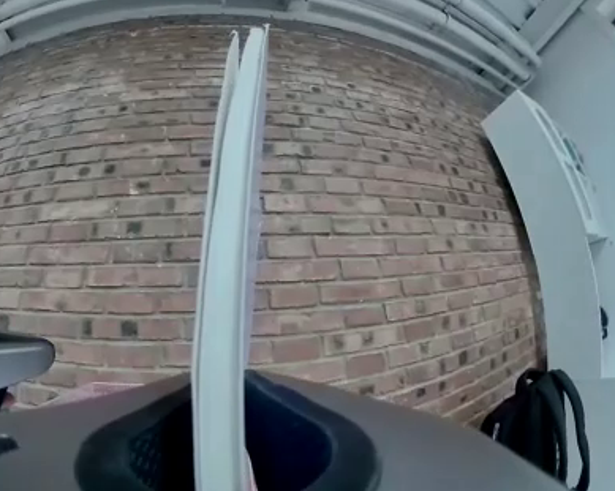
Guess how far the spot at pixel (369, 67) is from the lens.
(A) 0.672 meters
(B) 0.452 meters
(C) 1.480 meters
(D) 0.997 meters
(D)
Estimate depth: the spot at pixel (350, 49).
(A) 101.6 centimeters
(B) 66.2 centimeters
(A)
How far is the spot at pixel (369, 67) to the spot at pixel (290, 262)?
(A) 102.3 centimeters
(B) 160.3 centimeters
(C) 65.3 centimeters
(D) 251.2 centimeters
(A)
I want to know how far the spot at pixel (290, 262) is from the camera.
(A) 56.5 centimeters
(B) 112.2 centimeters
(A)
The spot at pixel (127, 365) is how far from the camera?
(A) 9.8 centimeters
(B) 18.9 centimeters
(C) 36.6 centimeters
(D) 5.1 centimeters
(C)
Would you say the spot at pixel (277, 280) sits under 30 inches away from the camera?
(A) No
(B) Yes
(B)
